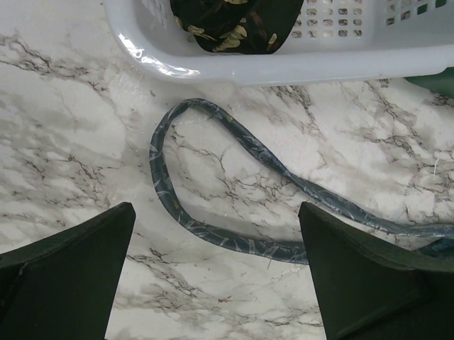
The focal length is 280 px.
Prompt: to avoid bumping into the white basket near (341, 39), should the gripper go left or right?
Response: left

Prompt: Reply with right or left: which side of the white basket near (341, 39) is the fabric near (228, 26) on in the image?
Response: left

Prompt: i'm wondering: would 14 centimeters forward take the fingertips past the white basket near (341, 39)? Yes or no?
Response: no

